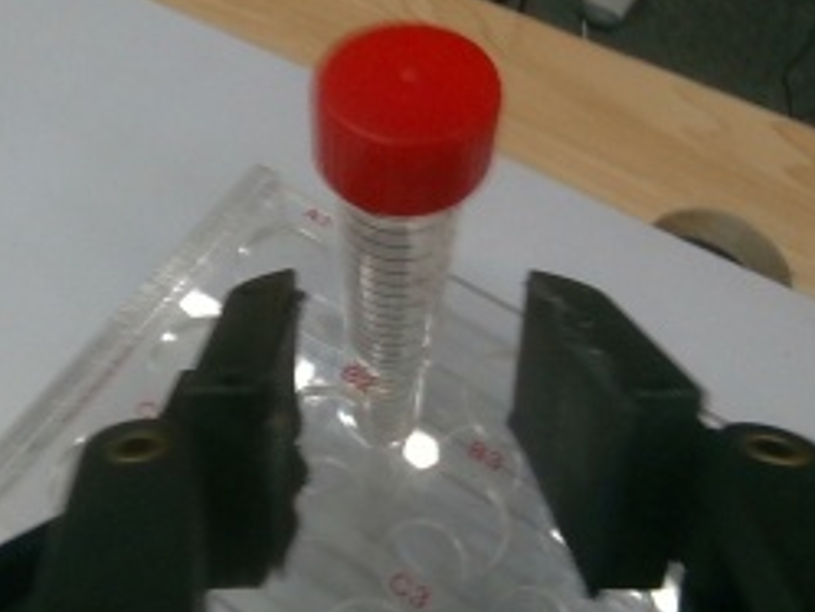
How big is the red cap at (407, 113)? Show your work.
True size ≈ 2.1 cm
Edges: (407, 24), (407, 214)
Size in the image = 214 - 24 = 190 px
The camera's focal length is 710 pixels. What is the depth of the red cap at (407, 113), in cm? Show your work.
Depth = focal length × true size / size in the image = 710 × 2.1 / 190 = 7.8 cm
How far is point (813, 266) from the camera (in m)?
0.243
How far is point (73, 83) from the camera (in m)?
0.256
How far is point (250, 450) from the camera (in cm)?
7.4
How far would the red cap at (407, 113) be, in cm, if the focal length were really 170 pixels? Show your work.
Depth = focal length × true size / size in the image = 170 × 2.1 / 190 = 1.9 cm
